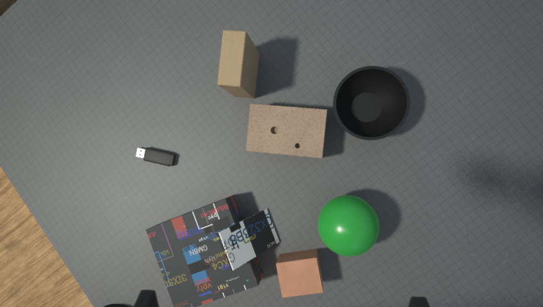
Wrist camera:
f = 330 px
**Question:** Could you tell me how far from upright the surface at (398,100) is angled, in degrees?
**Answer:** 30

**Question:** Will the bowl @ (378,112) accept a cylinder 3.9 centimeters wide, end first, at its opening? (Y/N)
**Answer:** Y

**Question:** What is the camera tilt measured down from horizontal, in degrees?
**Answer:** 82

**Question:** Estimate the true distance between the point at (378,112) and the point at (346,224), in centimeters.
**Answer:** 14.1

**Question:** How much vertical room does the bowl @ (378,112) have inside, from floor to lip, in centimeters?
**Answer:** 3.2

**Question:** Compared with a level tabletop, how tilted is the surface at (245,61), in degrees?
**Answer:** 89

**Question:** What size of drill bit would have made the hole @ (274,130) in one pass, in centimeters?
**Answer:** 0.9

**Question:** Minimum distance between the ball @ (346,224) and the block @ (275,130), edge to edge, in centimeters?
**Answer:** 4.7

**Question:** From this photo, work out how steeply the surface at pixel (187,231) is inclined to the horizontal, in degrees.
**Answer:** 0

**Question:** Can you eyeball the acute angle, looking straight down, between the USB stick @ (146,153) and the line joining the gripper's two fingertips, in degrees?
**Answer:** 11

